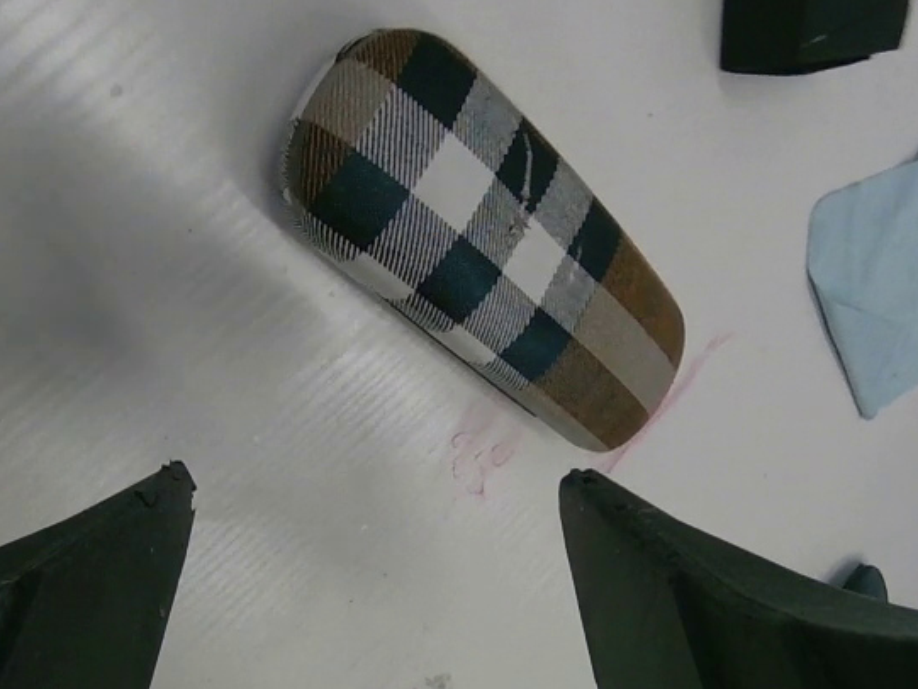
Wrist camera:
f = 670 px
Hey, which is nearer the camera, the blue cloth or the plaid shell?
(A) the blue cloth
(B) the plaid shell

(B) the plaid shell

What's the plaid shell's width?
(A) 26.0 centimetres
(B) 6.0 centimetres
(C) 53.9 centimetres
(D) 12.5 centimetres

(B) 6.0 centimetres

